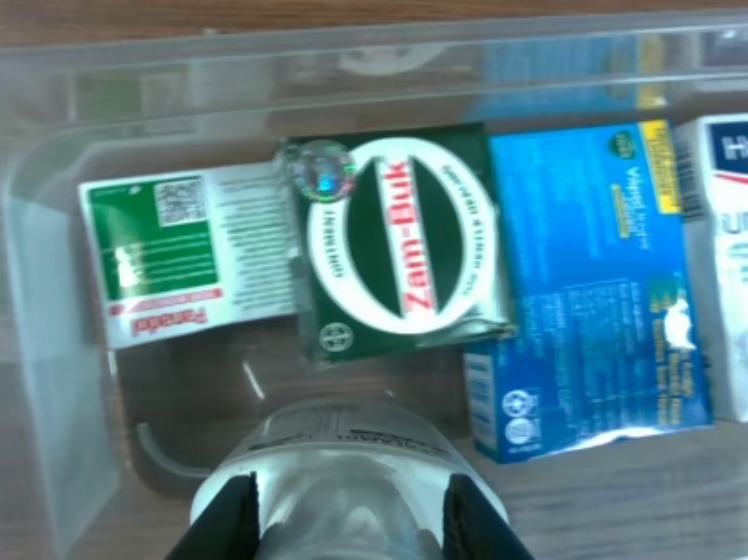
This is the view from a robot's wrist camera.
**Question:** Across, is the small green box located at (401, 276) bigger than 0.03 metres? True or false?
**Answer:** True

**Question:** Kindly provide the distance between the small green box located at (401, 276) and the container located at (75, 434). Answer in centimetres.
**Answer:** 13.0 centimetres

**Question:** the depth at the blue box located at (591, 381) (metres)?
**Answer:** 0.199 metres

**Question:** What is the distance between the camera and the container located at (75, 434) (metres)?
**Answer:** 0.206 metres

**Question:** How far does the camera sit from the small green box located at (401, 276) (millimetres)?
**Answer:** 168 millimetres

